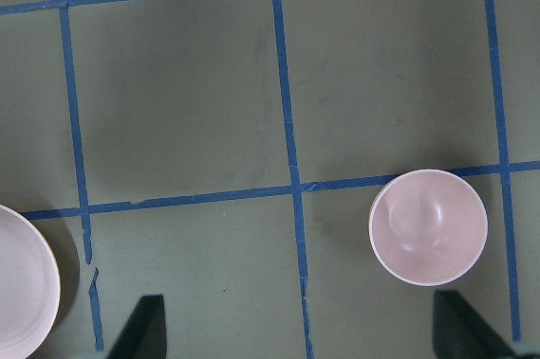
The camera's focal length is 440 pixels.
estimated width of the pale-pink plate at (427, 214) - 11.9 cm
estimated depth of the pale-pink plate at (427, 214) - 49.4 cm
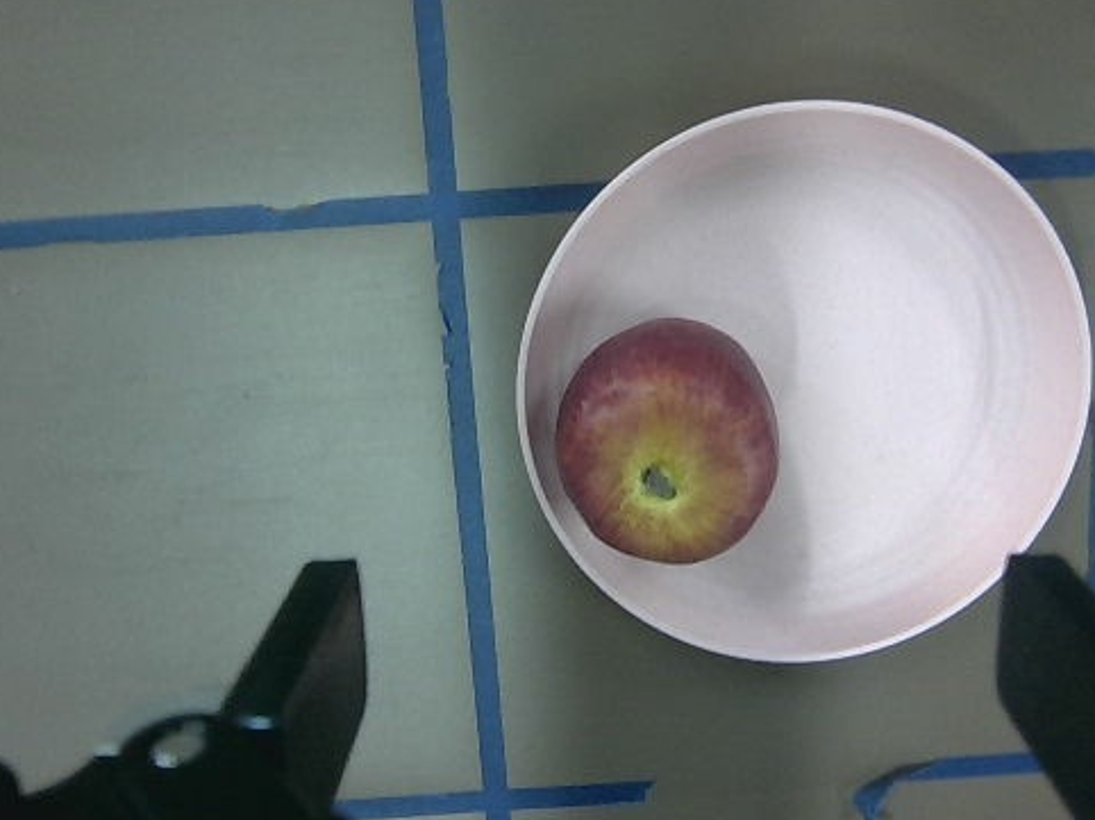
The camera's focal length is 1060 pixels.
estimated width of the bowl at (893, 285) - 19.6 cm
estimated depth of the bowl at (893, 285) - 37.9 cm
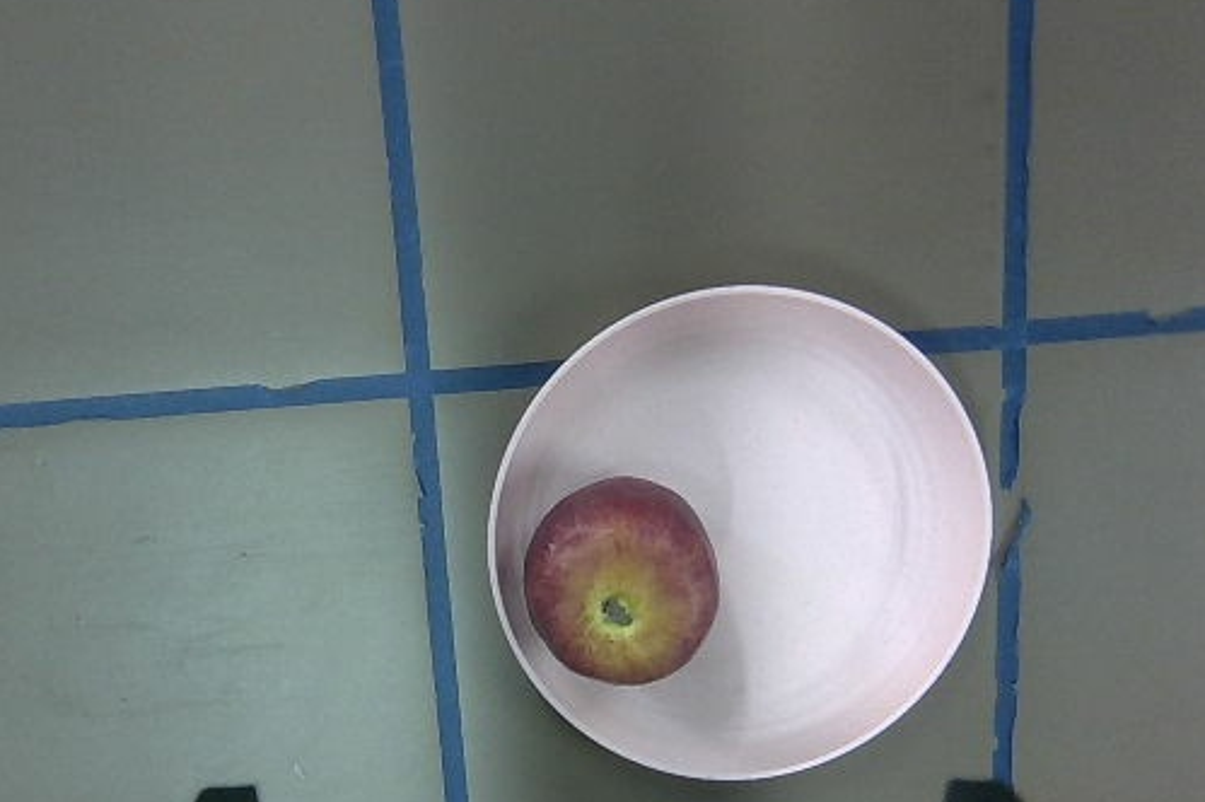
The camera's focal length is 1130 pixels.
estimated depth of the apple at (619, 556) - 39.3 cm
